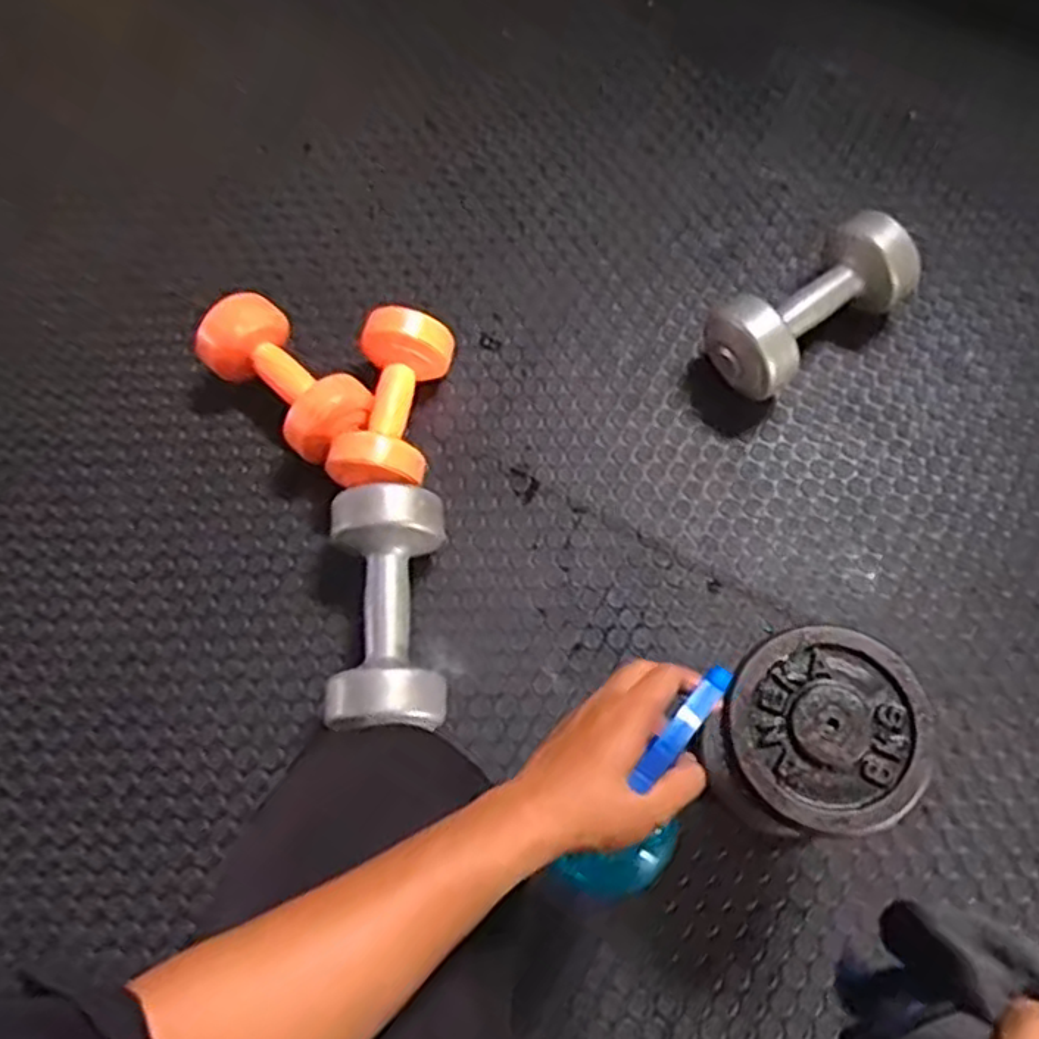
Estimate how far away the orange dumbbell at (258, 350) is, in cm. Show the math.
Opposite edges: (212, 304), (347, 432)
Real size ≈ 17.3 cm
Size in the image = sqrt((347 - 212)^2 + (432 - 304)^2) = 186 px
Focal length ≈ 860 px
Distance = focal length * real size / size in the image = 860 * 17.3 / 186 = 80.0 cm
